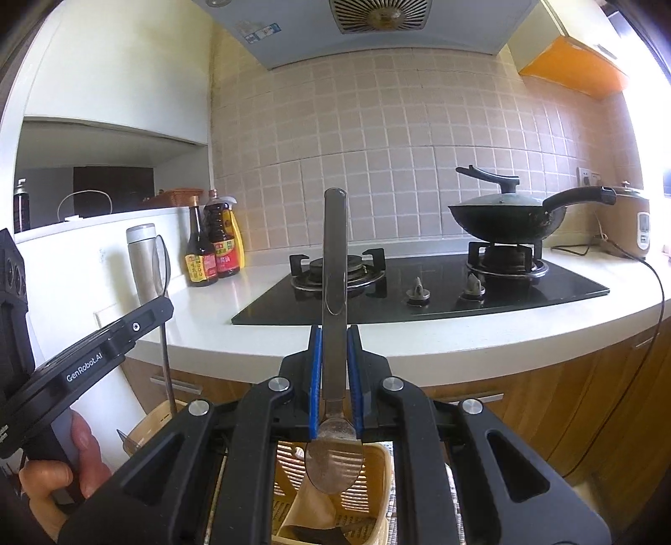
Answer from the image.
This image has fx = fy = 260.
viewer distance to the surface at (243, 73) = 28.9 in.
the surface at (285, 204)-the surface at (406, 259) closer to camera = The surface at (406, 259).
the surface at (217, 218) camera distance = 29.3 in.
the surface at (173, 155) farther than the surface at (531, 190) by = 4.6 in.
